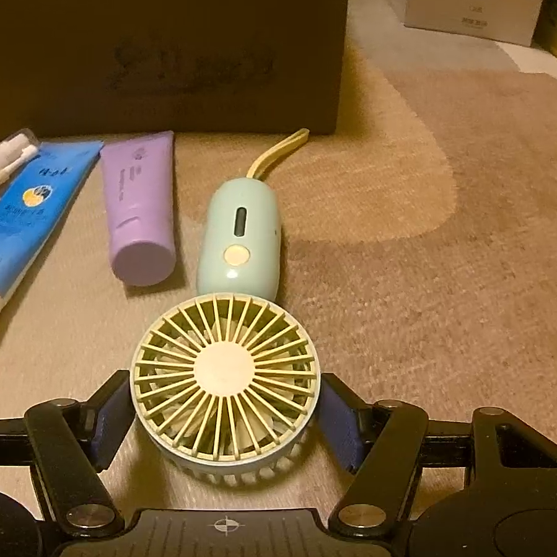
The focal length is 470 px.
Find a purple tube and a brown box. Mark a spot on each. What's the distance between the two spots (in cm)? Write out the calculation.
Purple tube: pixel (135, 165), depth ≈ 22.8 cm
Brown box: pixel (225, 31), depth ≈ 21.0 cm
Difference across the image ≈ 8.1 cm
Depth difference = 22.8 - 21.0 = 1.8 cm
Distance = √(difference across the image² + depth difference²) = √(8.1² + 1.8²) = 8.3 cm
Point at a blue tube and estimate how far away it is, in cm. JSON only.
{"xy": [8, 241], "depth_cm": 21.0}
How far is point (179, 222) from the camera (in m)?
0.23
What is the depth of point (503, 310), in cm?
18.6
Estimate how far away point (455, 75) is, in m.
0.30
